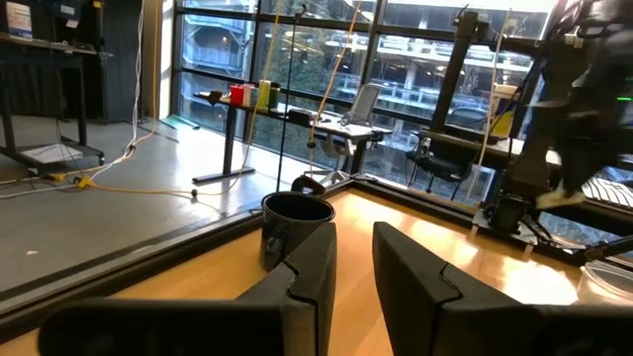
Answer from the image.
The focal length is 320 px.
<question>State how much farther from the camera point (38, 134) is than point (167, 216).</question>
<answer>0.69 m</answer>
<question>Tell me if point (384, 30) is beyond 6 m from the camera. Write 1 for yes and 0 for no.</question>
<answer>0</answer>
<question>Which is the far one, point (278, 67) or point (265, 298)?</question>
<answer>point (278, 67)</answer>
<question>in the picture how much farther away point (261, 21) is than point (233, 182)</question>
<answer>0.55 m</answer>
<question>Distance from point (167, 216) to point (384, 30)?</question>
<answer>2.55 m</answer>
